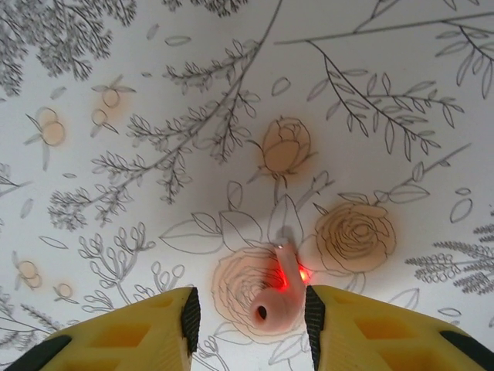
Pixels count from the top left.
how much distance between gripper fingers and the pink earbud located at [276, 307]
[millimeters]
19
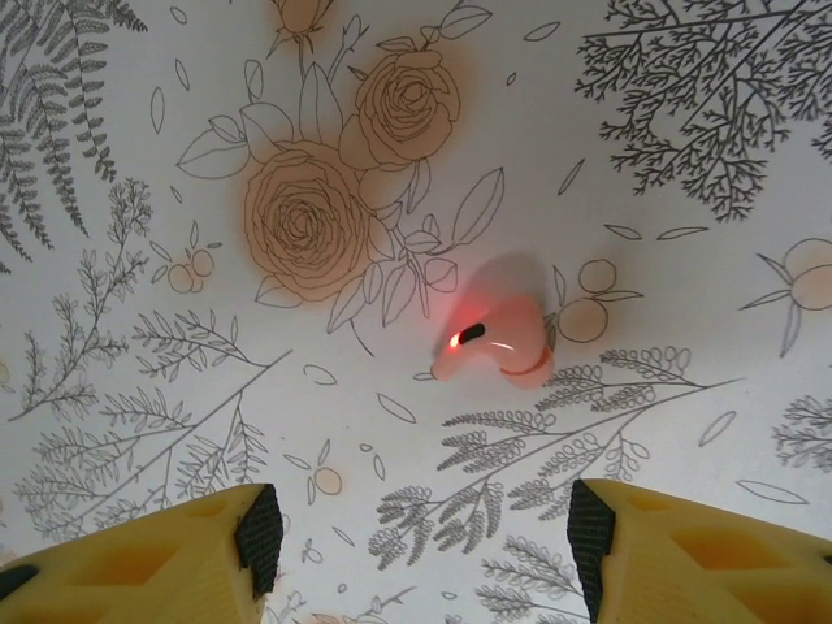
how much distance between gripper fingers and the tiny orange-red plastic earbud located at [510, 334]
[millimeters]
48
